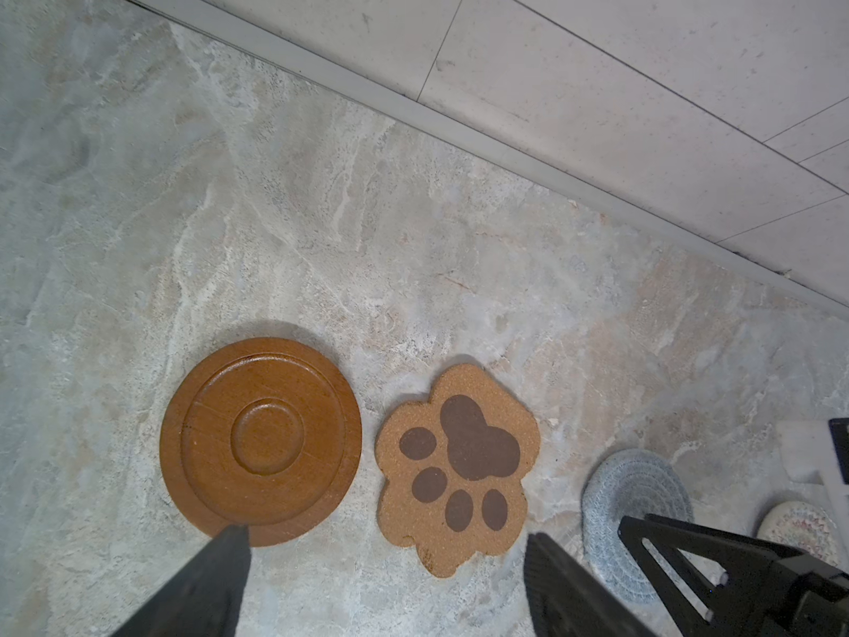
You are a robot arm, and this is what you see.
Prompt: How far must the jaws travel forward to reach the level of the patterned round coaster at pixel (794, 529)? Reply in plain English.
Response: The gripper's remaining advance to be level with the patterned round coaster at pixel (794, 529) is 14.7 cm.

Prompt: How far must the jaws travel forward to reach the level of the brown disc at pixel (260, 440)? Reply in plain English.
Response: The gripper's remaining advance to be level with the brown disc at pixel (260, 440) is 9.6 cm.

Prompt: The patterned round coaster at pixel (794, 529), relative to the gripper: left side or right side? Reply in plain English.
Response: Aligning the TCP with the patterned round coaster at pixel (794, 529) requires a shift to the right.

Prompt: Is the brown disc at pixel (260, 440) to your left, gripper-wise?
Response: Yes

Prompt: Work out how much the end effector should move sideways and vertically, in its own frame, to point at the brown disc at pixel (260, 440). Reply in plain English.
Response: To line the gripper up with the brown disc at pixel (260, 440) in its own frame, it should move 7.6 cm left and 5.8 cm down.

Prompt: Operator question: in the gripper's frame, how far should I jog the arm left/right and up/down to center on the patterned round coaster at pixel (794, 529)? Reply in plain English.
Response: Aligning the claw with the patterned round coaster at pixel (794, 529) in the tool frame takes 36.0 cm right and 20.1 cm down.

